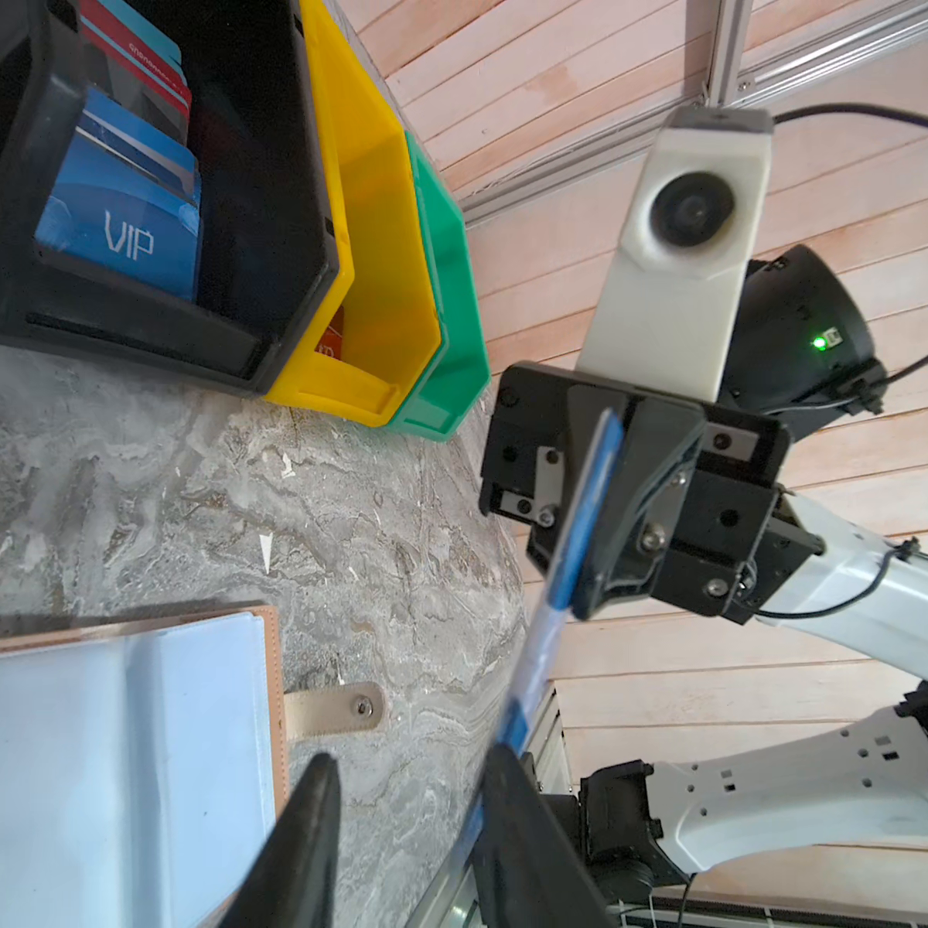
Prompt: Of the green bin seen at (x=433, y=411) and the yellow bin seen at (x=360, y=384), which is nearer to your fingertips?
(a) the yellow bin
(b) the green bin
Response: a

